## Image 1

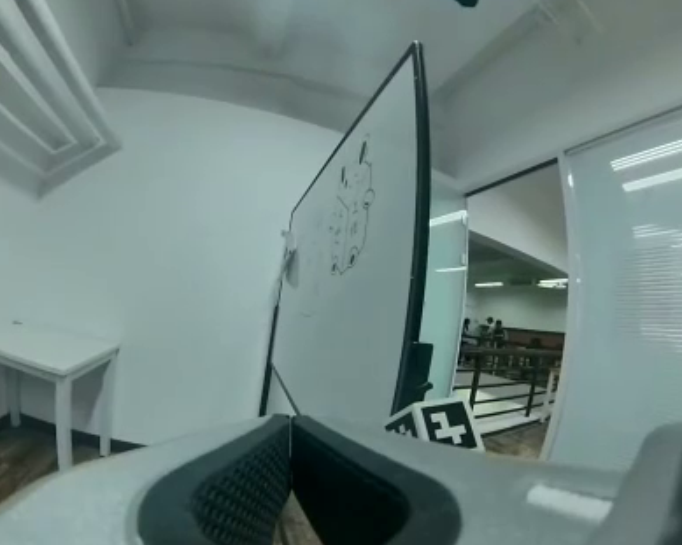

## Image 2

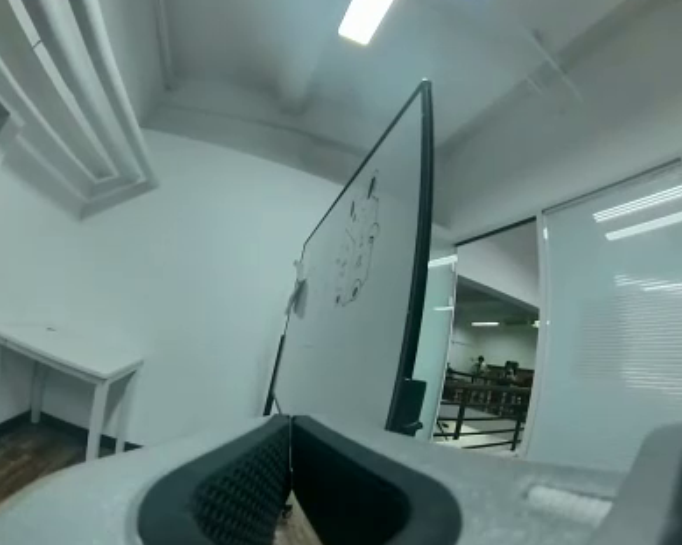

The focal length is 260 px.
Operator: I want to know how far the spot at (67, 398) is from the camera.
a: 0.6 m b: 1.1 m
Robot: b: 1.1 m
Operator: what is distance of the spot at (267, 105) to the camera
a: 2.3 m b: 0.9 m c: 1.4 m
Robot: a: 2.3 m
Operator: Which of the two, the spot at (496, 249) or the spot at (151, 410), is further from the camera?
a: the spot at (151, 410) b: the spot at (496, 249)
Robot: b: the spot at (496, 249)
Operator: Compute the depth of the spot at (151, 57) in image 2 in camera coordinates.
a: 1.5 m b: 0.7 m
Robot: a: 1.5 m
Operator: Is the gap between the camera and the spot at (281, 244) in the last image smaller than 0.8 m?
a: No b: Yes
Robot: a: No
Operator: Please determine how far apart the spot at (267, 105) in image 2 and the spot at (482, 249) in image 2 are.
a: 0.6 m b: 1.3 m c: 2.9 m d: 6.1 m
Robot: c: 2.9 m
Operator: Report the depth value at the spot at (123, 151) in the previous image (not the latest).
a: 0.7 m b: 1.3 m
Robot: b: 1.3 m
